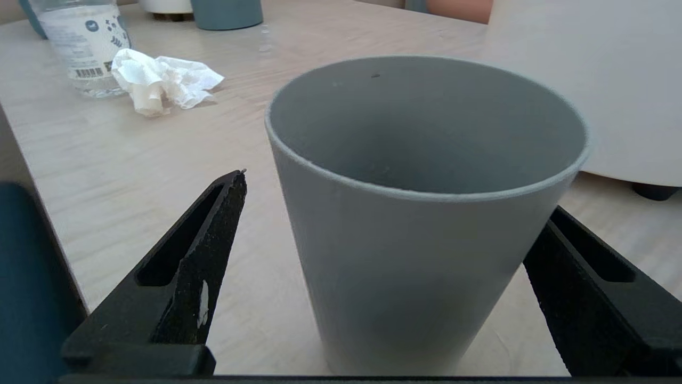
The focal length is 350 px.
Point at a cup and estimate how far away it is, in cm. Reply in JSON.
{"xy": [425, 213], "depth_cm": 5.8}
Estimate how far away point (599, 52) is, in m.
0.198
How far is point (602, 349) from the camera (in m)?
0.073
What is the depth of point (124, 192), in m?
0.241
